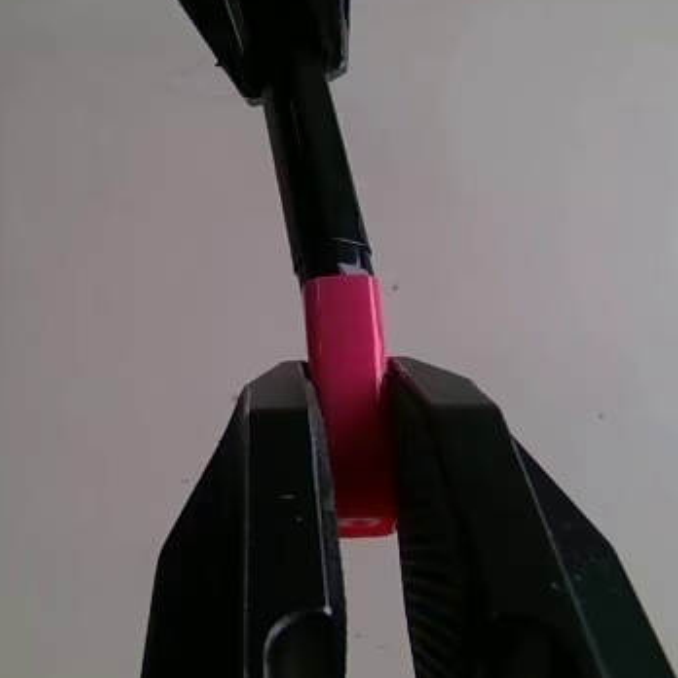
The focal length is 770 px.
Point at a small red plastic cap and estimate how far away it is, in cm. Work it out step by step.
Location: (341, 302)
Opposite edges: (340, 277), (362, 535)
Apparent size = sqrt((362 - 340)**2 + (535 - 277)**2) = 259 px
Actual size ~ 3.4 cm
Depth = focal length * actual size / apparent size = 770 * 3.4 / 259 = 10.1 cm
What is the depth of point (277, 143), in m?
0.11
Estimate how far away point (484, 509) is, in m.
0.07
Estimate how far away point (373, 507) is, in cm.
9.1
